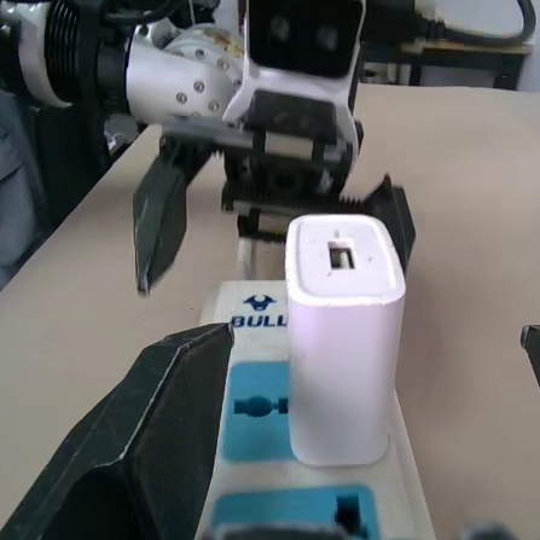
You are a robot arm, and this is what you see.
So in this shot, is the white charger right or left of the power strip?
Right.
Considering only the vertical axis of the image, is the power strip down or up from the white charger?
Down.
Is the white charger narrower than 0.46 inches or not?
Nope.
